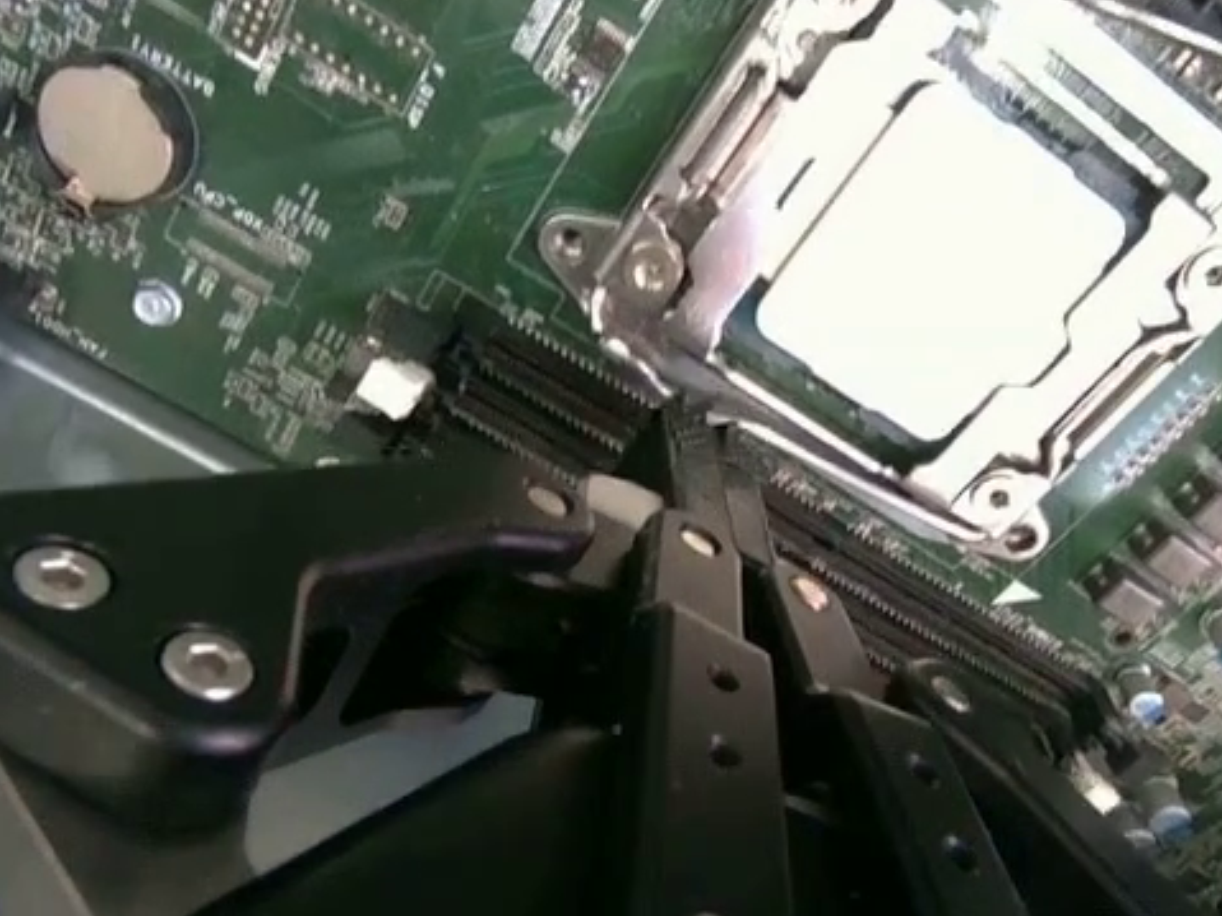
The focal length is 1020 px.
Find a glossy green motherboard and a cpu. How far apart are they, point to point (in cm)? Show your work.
Glossy green motherboard: at (320, 225), depth: about 15.8 cm
Cpu: at (957, 241), depth: about 14.5 cm
Difference in the image plane: about 9.6 cm
Depth difference = 15.8 - 14.5 = 1.3 cm
Total distance = sqrt(difference in the image plane^2 + depth difference^2) = sqrt(9.6^2 + 1.3^2) = 9.7 cm
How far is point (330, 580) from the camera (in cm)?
8.4
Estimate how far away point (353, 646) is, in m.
0.093
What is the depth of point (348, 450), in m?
0.160
